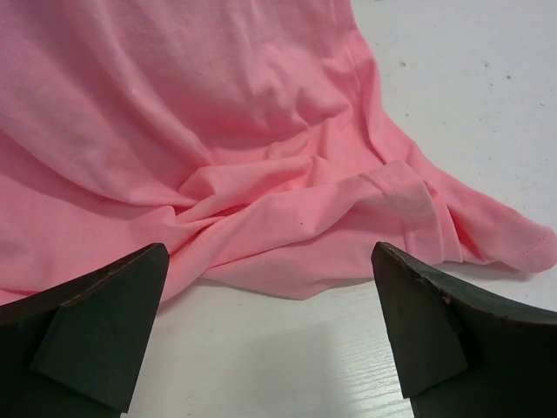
Seen from the camera, the surface at 157,387 lies at a depth of 0.20 meters.
From where the picture was taken, the surface at 78,199 is about 0.22 meters away.
The image puts the surface at 49,235 at a depth of 0.21 meters.
From where the picture was taken, the surface at 321,329 is about 0.21 meters away.
